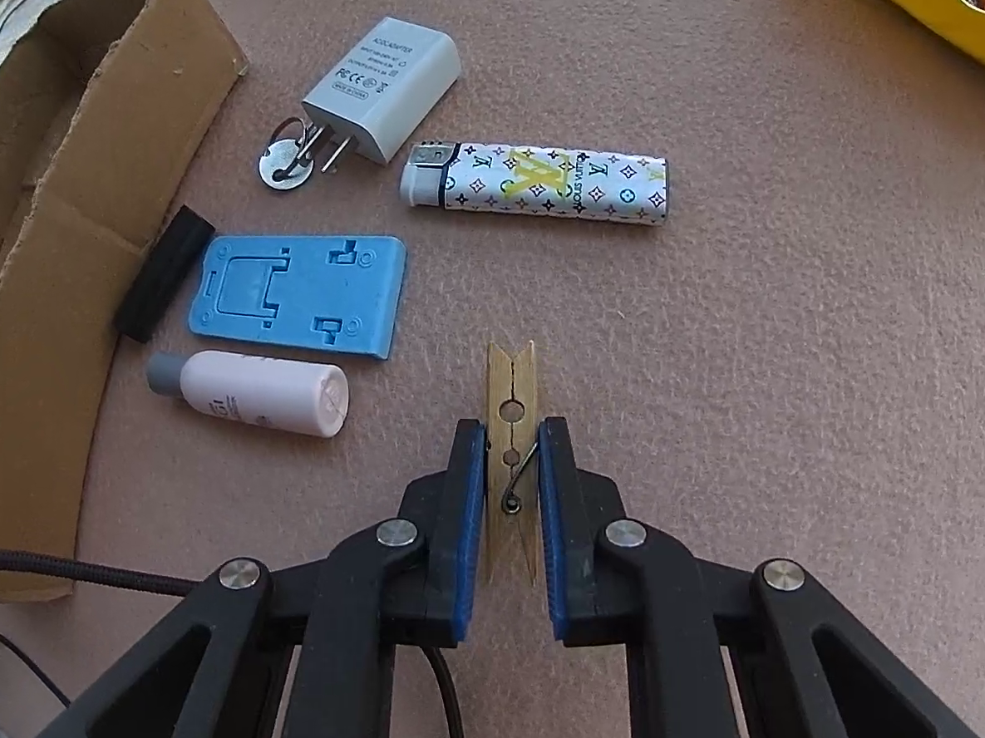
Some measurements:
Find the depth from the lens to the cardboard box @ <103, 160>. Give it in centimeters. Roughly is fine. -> Its depth is about 13 centimeters.
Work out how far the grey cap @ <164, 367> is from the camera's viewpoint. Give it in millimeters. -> Its depth is about 138 millimeters.
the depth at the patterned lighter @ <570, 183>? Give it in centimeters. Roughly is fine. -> Estimated at 15 centimeters.
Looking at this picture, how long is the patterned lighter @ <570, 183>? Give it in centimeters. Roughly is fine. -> It's 8 centimeters long.
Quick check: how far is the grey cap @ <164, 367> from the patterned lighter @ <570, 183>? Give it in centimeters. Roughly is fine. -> approx 14 centimeters
